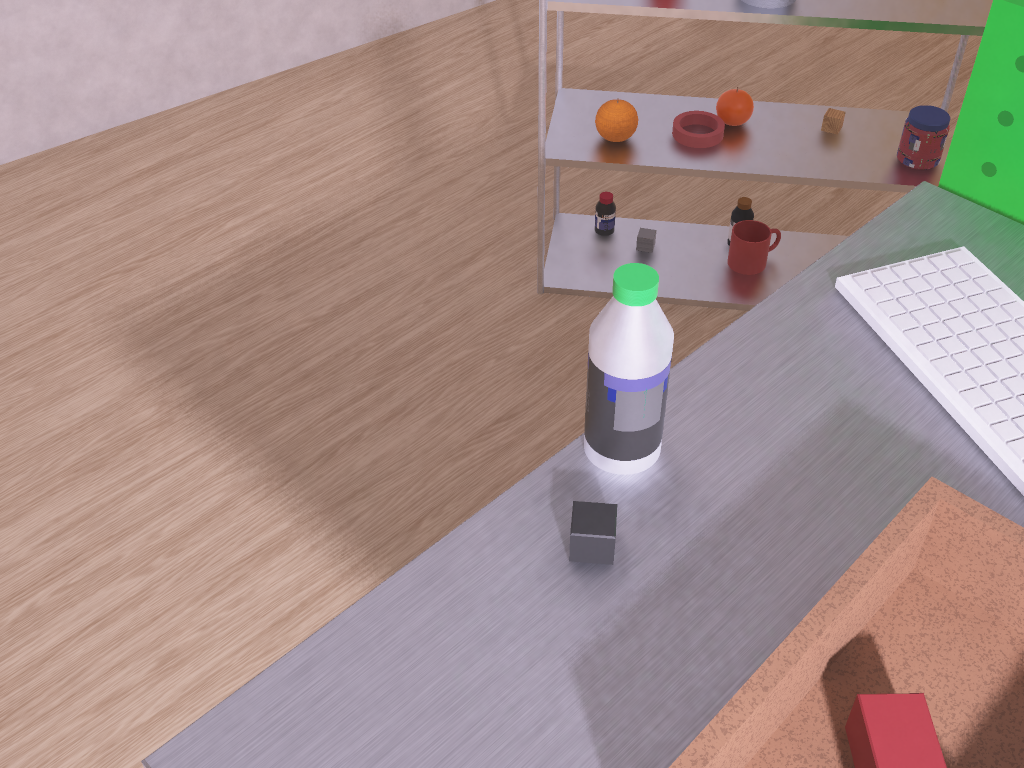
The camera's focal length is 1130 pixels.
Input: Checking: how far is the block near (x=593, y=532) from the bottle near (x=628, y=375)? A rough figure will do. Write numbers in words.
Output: one hundred eight millimetres
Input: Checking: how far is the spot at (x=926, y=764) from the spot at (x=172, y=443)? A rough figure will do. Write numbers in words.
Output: one thousand seven hundred twenty-two millimetres
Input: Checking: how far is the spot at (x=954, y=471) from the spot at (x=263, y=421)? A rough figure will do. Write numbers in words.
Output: one thousand five hundred thirty-nine millimetres
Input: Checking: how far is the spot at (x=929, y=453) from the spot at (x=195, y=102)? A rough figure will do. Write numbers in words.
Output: two thousand five hundred eighty-eight millimetres
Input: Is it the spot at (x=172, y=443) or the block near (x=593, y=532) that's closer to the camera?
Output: the block near (x=593, y=532)
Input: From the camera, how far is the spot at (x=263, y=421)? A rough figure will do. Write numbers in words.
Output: two thousand one hundred fifty-one millimetres
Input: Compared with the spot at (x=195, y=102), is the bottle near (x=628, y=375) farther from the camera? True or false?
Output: false
